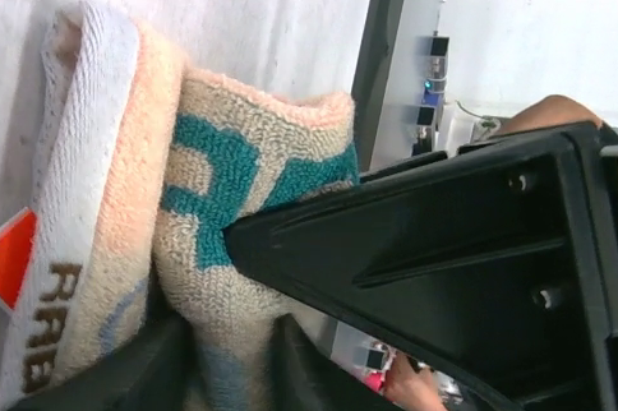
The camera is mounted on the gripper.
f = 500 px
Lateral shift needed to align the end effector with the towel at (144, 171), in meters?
0.017 meters to the left
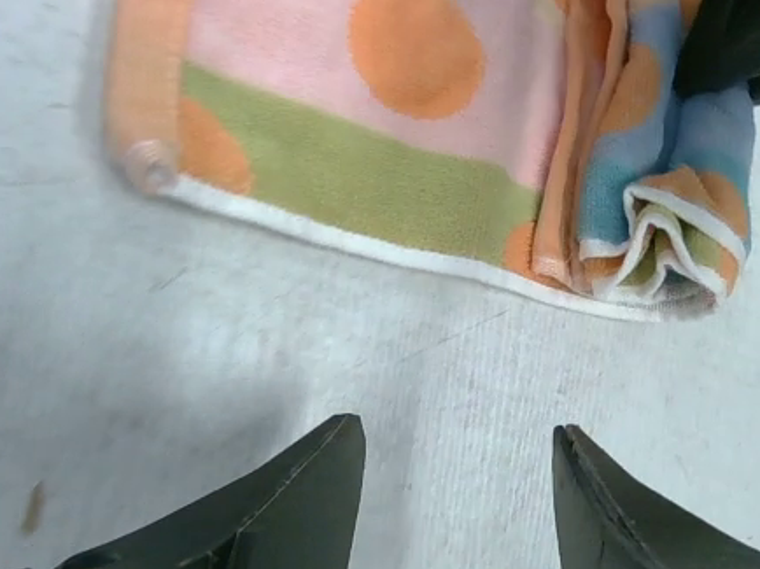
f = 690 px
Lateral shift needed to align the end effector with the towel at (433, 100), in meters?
0.012 meters to the left
